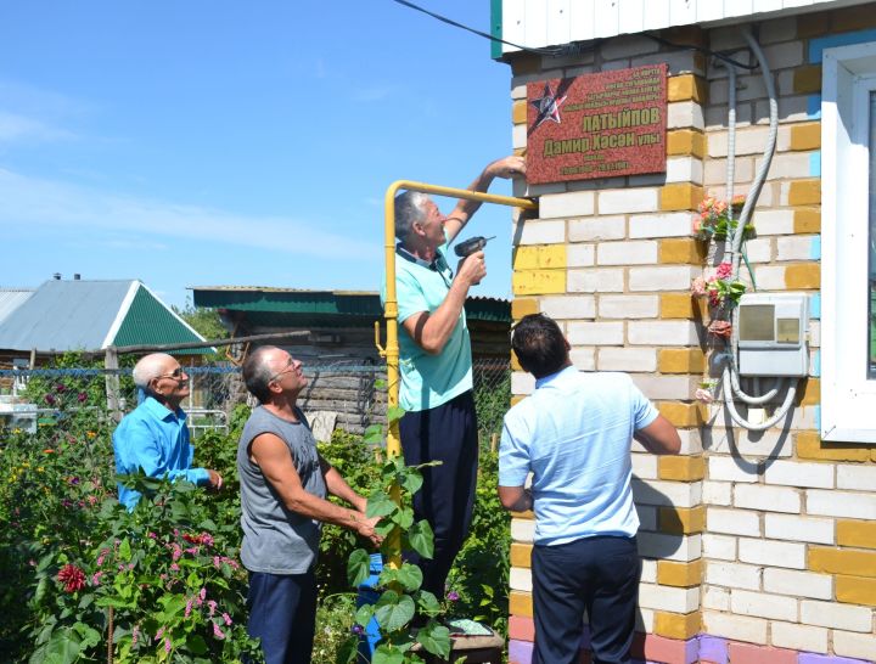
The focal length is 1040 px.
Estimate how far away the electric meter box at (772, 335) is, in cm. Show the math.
Edges: (772, 293), (772, 377)
Real span ~ 33.3 cm
Span in pixels = 377 - 293 = 84 px
Depth = focal length * real span / span in pixels = 1040 * 33.3 / 84 = 412.3 cm
